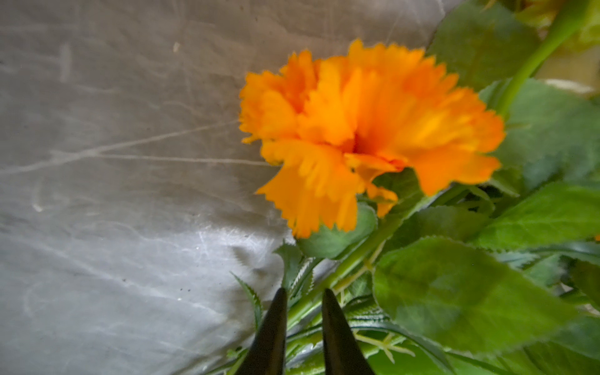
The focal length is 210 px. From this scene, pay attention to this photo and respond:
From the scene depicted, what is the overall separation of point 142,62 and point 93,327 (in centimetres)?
12.5

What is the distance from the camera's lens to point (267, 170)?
0.323ft

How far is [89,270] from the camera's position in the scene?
0.311 feet

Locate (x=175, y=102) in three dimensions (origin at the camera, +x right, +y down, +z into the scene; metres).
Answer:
(-0.048, -0.028, 0.079)

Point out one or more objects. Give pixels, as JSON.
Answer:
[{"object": "frilly marigold", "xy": [367, 130]}]

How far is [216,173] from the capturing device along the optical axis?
0.093 m

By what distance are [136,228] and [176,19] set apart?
0.265 ft

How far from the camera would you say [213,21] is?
73 millimetres

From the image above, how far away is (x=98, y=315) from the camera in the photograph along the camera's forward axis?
10.5 centimetres

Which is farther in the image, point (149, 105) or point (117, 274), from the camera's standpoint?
point (117, 274)

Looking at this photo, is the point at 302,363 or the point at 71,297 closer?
the point at 71,297

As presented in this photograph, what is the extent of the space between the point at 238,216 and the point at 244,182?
0.058 ft

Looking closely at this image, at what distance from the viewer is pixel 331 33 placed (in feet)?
0.275

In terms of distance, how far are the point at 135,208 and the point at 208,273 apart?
0.155 ft

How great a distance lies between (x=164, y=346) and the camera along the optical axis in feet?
0.408

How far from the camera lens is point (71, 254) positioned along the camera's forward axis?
0.090 m

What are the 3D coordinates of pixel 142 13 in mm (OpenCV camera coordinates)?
(-51, -51, 67)
